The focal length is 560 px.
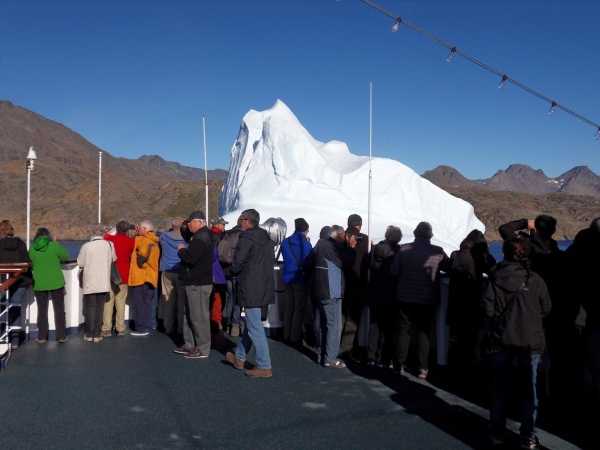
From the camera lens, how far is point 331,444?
439 centimetres

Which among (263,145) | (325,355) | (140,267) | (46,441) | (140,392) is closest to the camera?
(46,441)

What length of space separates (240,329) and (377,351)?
2.46 meters

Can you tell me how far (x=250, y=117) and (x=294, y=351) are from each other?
20.3m

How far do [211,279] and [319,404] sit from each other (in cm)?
238

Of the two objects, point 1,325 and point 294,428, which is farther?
point 1,325

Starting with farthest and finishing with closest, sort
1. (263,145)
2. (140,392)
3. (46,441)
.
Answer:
(263,145) → (140,392) → (46,441)

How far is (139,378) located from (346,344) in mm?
2607

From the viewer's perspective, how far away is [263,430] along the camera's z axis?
465 cm

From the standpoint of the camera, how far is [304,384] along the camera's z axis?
5980mm

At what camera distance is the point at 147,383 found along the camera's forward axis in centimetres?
596

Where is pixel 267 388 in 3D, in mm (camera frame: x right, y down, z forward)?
(-340, 1711, 5816)

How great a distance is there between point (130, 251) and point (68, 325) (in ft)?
4.73

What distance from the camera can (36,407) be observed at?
5.20m

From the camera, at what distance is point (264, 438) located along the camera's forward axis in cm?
448

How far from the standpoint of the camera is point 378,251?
6.73 metres

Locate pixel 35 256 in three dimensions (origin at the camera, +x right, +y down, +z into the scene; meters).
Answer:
(-3.58, 0.43, 7.52)

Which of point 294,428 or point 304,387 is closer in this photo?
point 294,428

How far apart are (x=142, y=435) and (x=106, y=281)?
3.83 meters

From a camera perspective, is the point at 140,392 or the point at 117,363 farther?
the point at 117,363

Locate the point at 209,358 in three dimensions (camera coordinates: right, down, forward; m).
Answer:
(-1.15, 1.70, 7.06)

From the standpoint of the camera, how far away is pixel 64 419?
193 inches

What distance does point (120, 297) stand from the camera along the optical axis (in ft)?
27.6
